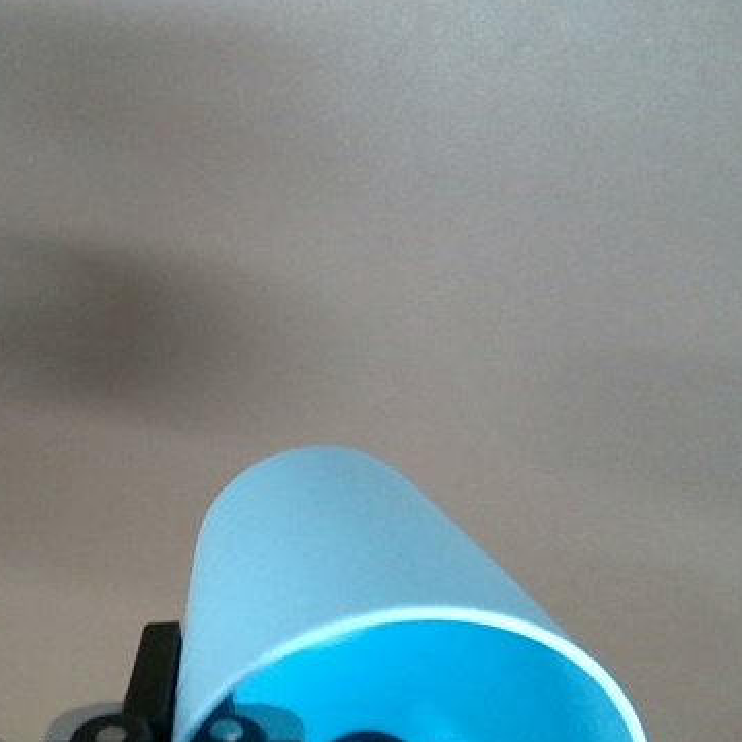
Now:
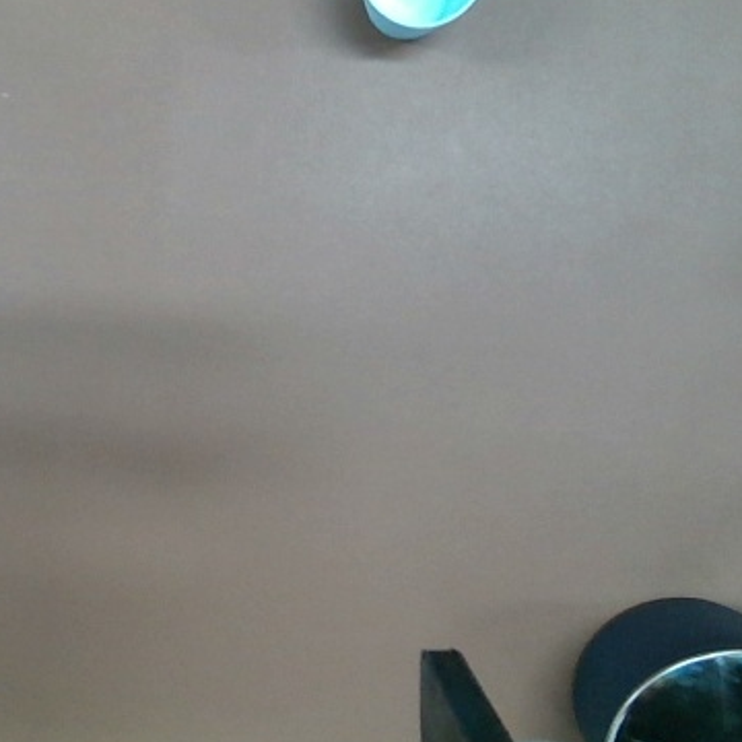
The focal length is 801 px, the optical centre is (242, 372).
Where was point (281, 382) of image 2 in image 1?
[254, 459]
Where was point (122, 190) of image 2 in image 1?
[5, 130]
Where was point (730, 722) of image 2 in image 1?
out of view
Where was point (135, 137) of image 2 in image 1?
[28, 34]
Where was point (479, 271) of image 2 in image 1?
[596, 329]
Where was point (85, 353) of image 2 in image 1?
out of view
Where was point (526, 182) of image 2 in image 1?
[710, 195]
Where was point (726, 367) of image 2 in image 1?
out of view
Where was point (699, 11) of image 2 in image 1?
out of view
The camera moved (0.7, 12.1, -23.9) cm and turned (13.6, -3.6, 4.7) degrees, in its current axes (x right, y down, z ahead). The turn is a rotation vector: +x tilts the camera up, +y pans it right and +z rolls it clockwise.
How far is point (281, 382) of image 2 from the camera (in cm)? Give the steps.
Match in image 1: (254, 459)
Lens distortion: small
Corrected for the turn = (254, 459) rotated by (-13.6, 3.6, -4.7) degrees = (322, 657)
Shift in y = 657 − 382 = 275 px
Pixels from centre = 657 − 372 = 285 px
Depth = (focal length × move down − pixels from centre × move ahead) ÷ shift = (801 × 12.1 − 285 × (-23.9)) ÷ 275 = (9692.1 − (-6811.5)) ÷ 275 = 16503.6 ÷ 275 = 60.0 cm
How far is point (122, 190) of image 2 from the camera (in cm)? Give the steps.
Match in image 1: (5, 130)
Lens distortion: small
Corrected for the turn = (5, 130) rotated by (-13.6, 3.6, -4.7) degrees = (57, 346)
Shift in y = 346 − 190 = 156 px
Pixels from centre = 346 − 372 = -26 px
Depth = (focal length × move down − pixels from centre × move ahead) ÷ shift = (801 × 12.1 − (-26) × (-23.9)) ÷ 156 = (9692.1 − 621.4) ÷ 156 = 9070.7 ÷ 156 = 58.1 cm
